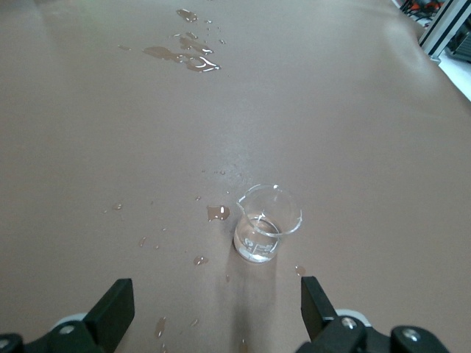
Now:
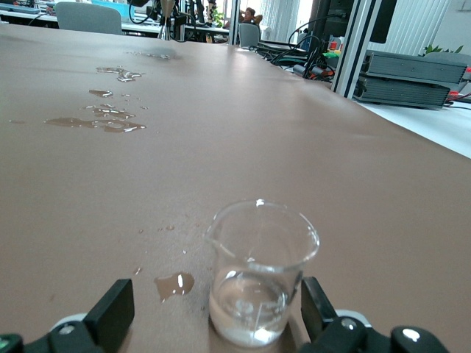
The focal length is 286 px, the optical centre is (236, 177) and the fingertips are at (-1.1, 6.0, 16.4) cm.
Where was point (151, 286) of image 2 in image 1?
[204, 209]
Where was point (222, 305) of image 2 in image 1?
[239, 236]
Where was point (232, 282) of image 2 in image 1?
[248, 225]
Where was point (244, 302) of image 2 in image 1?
[249, 240]
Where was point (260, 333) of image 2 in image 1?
[256, 256]
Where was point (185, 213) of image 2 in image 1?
[234, 163]
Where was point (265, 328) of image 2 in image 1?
[259, 255]
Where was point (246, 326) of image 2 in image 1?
[248, 250]
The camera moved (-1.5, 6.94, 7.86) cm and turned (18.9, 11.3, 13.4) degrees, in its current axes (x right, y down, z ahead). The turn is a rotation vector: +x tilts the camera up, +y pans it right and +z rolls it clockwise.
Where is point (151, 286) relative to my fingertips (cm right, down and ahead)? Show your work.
Match in image 1: (204, 209)
Lens distortion: small
Corrected for the turn = (204, 209) rotated by (-18.9, -11.3, -13.4) degrees = (160, 330)
Parallax in y = 330 - 286 = 44 px
Pixels from centre = 330 - 177 = 153 px
Depth = (focal length * move down - pixels from centre * move ahead) / parallax = (286 * 6.94 - 153 * 7.86) / 44 = (1984.84 - 1202.58) / 44 = 782.26 / 44 = 17.8 cm
Right of the camera ~ -5.4 cm
Down from the camera ~ 6.8 cm
From the fingertips = (right, down, depth) - fingertips = (-5.4, 6.8, 17.8) - (-1.1, 6.0, 16.4) = (-4.3, 0.8, 1.4) cm
Between the fingers? maybe
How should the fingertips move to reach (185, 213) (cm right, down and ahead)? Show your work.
Match in image 1: (234, 163)
Lens distortion: small
Corrected for the turn = (234, 163) rotated by (-18.9, -11.3, -13.4) degrees = (184, 268)
Parallax in y = 268 - 213 = 55 px
Pixels from centre = 268 - 177 = 91 px
Depth = (focal length * move down - pixels from centre * move ahead) / parallax = (286 * 6.94 - 91 * 7.86) / 55 = (1984.84 - 715.26) / 55 = 1269.58 / 55 = 23.1 cm
Right of the camera = (x - centre x) * depth / focal length = (185 - 236) * 23.1 / 286 = -4.1 cm
Down from the camera = (y - centre y) * depth / focal length = (213 - 177) * 23.1 / 286 = 2.9 cm
From the fingertips = (right, down, depth) - fingertips = (-4.1, 2.9, 23.1) - (-1.1, 6.0, 16.4) = (-3.0, -3.1, 6.7) cm
Between the fingers? no
